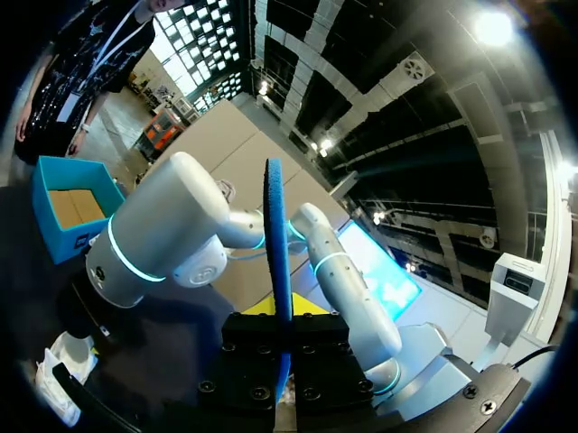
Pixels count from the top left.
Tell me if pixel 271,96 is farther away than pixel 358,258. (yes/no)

yes

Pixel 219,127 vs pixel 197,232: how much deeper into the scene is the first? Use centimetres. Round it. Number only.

200

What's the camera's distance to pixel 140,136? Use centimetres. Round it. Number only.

299

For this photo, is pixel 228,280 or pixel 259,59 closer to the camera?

pixel 228,280

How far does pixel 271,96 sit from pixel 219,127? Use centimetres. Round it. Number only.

703

